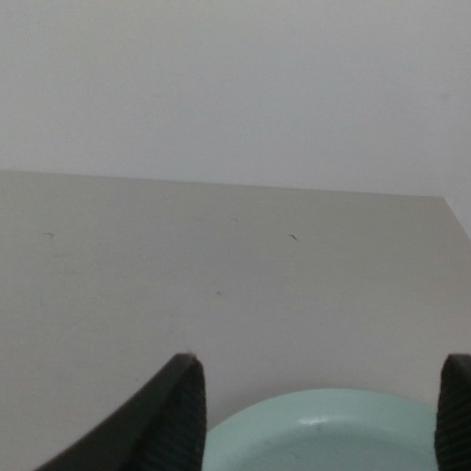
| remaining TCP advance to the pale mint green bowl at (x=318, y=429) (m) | 0.17 |
